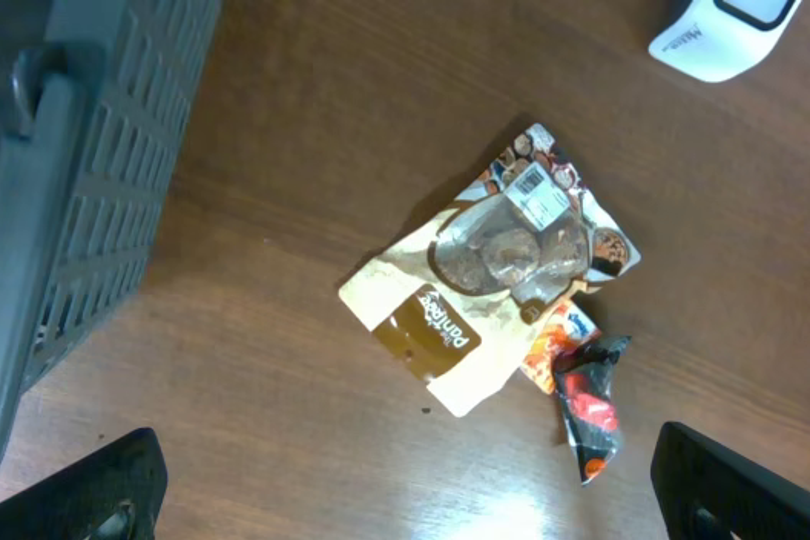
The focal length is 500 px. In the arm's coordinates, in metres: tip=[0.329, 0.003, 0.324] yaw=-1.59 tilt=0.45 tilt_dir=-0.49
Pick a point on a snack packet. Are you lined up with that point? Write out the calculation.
Snack packet: at (583, 365)
Going straight down, the gripper lands at: (327, 292)
Error right in the picture ≈ 0.222 m
Error up in the picture ≈ -0.064 m
Picture right, in the arm's axes = (cos(yaw), sin(yaw)) = (cos(-1.59), sin(-1.59)) = (-0.019, -1.000)
Picture up, in the arm's axes = (-sin(yaw), cos(yaw)) = (1.000, -0.019)
Move = error right × picture right + error up × picture up = 0.222 × (-0.019, -1.000) + (-0.064) × (1.000, -0.019) = (-0.068, -0.221) m
New position = tip + move = (0.329, 0.003) + (-0.068, -0.221) = (0.261, -0.218) m
Length of the move = √((-0.068)² + (-0.221)²) = 0.231 m
Lined up (within 0.02 m)? 0.231 ≥ 0.02, so no
